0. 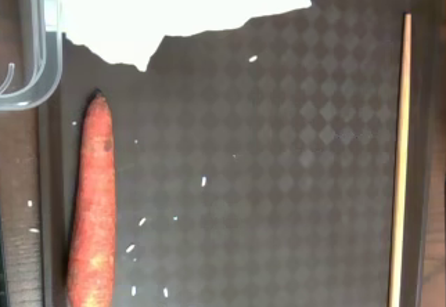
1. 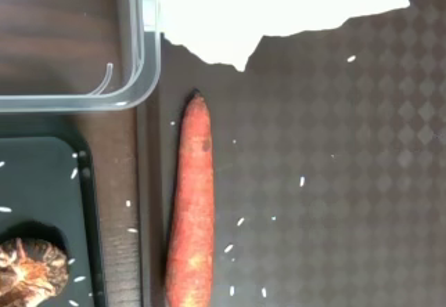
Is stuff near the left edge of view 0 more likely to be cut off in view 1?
no

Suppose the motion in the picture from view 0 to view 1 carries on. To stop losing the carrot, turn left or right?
right

